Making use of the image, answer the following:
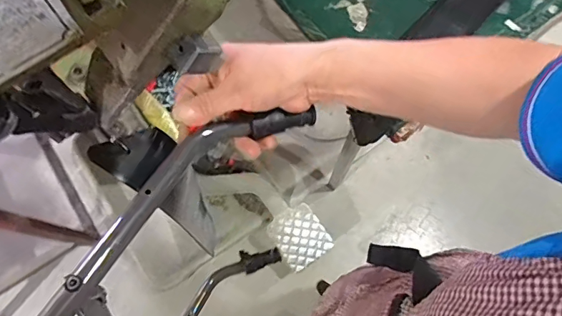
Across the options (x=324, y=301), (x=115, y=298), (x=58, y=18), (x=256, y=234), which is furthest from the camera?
(x=256, y=234)

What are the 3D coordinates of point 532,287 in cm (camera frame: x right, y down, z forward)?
(12.4, 6.4, 22.2)

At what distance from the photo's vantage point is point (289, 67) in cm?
35.4

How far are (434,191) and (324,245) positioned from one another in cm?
38.4

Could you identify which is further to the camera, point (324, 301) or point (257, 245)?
point (257, 245)

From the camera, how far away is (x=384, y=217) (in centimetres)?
137.3

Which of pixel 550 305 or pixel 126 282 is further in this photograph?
pixel 126 282

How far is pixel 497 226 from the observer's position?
131.8 centimetres

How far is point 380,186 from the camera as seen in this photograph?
4.535 ft

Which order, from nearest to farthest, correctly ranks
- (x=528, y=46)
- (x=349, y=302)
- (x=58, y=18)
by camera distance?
(x=58, y=18) → (x=528, y=46) → (x=349, y=302)

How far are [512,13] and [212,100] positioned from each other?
491 millimetres

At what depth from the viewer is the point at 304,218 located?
1.259m

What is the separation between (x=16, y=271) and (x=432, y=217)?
1.196m

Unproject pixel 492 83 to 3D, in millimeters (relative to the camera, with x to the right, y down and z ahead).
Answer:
(162, -57, 343)

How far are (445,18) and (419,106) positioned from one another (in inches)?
12.42

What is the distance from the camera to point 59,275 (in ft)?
4.668

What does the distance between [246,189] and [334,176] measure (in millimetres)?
307

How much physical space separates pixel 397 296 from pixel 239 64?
0.272 metres

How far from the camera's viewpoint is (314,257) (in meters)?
1.243

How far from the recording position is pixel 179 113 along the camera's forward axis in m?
0.361

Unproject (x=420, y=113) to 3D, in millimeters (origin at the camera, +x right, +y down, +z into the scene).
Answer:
(118, -38, 381)

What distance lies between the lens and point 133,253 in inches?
49.42

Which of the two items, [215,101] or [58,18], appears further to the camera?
[215,101]
